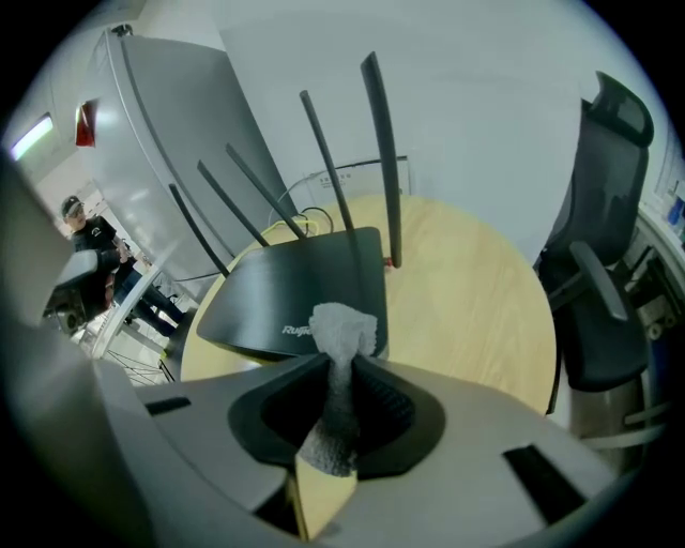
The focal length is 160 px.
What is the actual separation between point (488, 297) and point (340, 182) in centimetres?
45.5

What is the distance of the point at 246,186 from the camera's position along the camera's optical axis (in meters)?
0.51

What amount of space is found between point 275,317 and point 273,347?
0.03m

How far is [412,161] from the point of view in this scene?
35.3 cm

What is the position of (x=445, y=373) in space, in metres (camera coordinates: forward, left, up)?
(0.115, -0.093, -0.091)

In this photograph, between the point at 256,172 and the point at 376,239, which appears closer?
the point at 376,239

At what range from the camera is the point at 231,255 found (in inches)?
17.33

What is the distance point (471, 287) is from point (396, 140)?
0.39m

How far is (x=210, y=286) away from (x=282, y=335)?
0.56 m

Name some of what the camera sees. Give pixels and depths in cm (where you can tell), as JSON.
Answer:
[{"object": "small white cloth", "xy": [344, 329], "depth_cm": 10.9}, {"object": "black office chair", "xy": [602, 265]}]

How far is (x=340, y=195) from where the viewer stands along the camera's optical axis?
210mm

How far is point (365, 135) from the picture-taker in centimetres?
34.1

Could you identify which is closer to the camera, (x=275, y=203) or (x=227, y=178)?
(x=275, y=203)

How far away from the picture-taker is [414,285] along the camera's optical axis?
19.0cm

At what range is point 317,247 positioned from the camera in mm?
221

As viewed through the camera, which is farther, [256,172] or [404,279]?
[256,172]

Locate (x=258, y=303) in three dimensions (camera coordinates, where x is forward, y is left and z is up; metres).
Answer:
(0.177, 0.099, -0.038)

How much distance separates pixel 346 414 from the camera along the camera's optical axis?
0.09 meters
